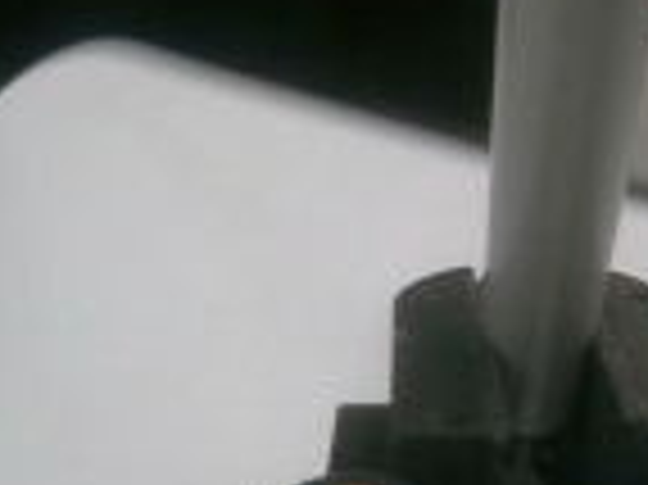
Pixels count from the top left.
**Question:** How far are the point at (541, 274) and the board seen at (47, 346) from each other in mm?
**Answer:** About 137mm.

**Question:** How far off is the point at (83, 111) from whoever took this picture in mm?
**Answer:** About 240mm.

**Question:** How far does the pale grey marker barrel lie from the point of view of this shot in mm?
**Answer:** About 70mm.

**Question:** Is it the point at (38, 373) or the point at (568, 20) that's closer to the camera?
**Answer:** The point at (568, 20).

